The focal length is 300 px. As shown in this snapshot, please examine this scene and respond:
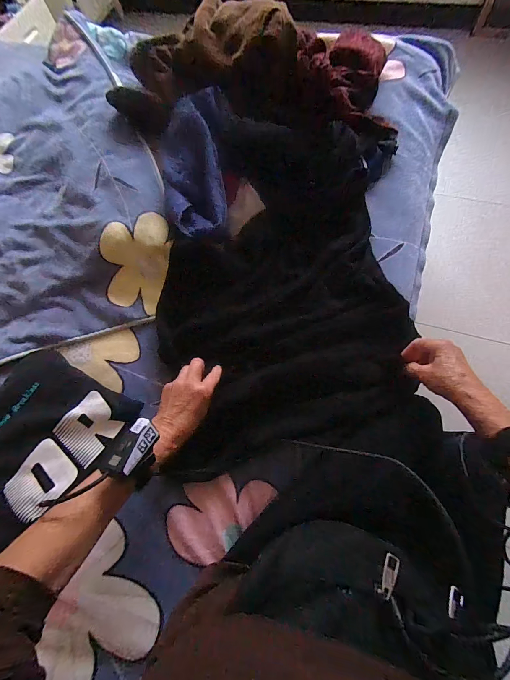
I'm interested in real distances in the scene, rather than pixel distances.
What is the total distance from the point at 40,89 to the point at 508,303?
6.389 feet

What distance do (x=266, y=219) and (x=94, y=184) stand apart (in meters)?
0.378

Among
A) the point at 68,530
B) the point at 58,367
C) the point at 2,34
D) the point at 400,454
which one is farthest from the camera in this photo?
the point at 2,34

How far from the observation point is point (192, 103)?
59.4 cm

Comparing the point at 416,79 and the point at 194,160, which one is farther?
the point at 416,79

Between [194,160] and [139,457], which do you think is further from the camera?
[194,160]

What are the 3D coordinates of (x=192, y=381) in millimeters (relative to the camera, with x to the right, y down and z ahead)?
(-95, 63, 466)

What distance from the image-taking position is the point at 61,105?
0.745 metres

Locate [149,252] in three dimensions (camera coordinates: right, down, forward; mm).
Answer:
(-198, -164, 571)

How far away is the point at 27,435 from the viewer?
1.542 ft

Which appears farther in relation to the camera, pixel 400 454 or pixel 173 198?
pixel 173 198

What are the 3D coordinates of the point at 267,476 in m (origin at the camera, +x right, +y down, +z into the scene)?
(0.020, 0.222, 0.498)

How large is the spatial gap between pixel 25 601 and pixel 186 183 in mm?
608

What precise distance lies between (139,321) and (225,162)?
351 mm

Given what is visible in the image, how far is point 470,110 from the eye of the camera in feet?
6.070

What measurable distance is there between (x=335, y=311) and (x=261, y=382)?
0.185 metres

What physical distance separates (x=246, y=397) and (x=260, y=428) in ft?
0.182

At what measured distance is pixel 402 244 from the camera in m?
0.628

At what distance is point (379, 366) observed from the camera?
52.0cm

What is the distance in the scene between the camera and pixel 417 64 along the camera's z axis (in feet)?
2.569

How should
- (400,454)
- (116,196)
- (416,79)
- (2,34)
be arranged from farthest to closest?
(2,34), (416,79), (116,196), (400,454)

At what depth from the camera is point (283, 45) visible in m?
0.576

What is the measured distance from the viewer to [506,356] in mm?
1088
